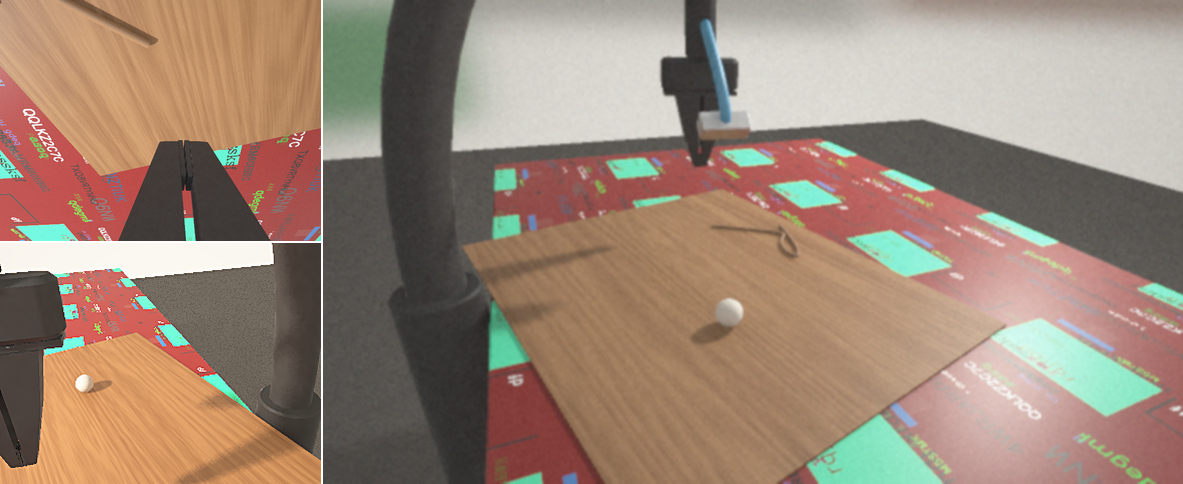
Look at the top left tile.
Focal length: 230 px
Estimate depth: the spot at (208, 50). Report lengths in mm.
175

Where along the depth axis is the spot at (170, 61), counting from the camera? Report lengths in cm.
18

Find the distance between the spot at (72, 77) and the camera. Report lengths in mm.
190

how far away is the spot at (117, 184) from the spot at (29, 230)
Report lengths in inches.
9

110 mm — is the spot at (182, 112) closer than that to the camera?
No

